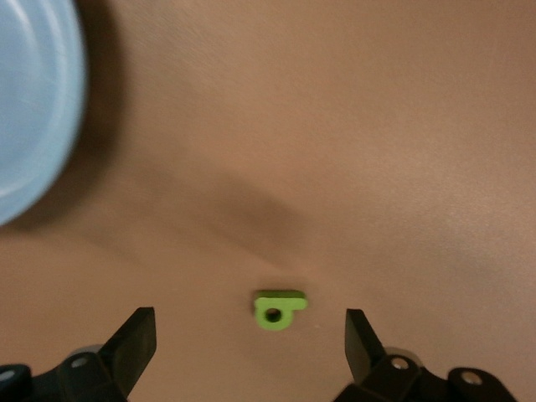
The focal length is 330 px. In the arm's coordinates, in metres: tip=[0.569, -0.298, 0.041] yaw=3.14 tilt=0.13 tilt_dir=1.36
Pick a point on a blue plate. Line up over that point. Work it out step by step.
Blue plate: at (42, 46)
Going straight down, the gripper lands at: (256, 285)
Gap right in the image ≈ -0.109 m
Gap up in the image ≈ 0.144 m
Image right, in the arm's axes = (cos(yaw), sin(yaw)) = (cos(3.14), sin(3.14)) = (-1.000, 0.002)
Image up, in the arm's axes = (-sin(yaw), cos(yaw)) = (-0.002, -1.000)
Move = gap right × image right + gap up × image up = -0.109 × (-1.000, 0.002) + 0.144 × (-0.002, -1.000) = (0.109, -0.144) m
Target = tip + move = (0.569, -0.298) + (0.109, -0.144) = (0.678, -0.442) m
Length of the move = √(0.109² + (-0.144)²) = 0.181 m
Lined up before the move (within 0.02 m)? 0.181 ≥ 0.02, so no
